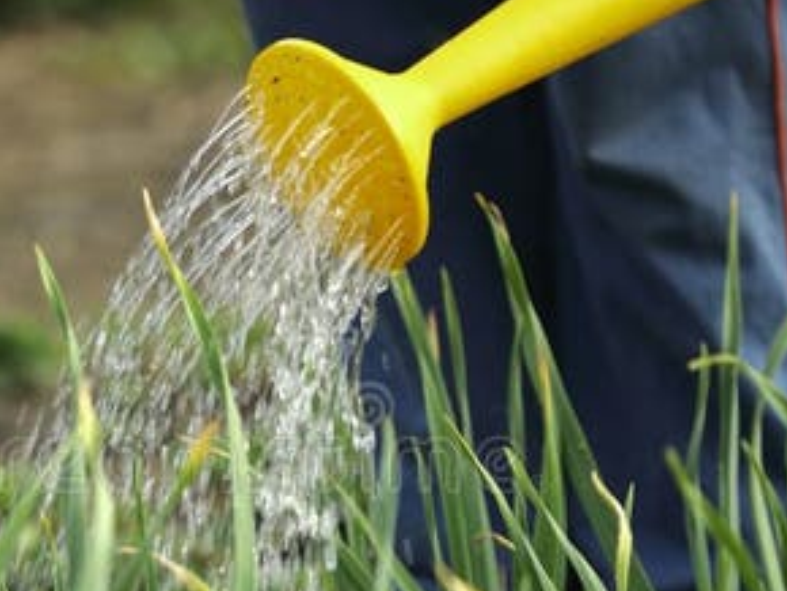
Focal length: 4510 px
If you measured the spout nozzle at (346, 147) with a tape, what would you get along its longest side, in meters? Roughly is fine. 0.1
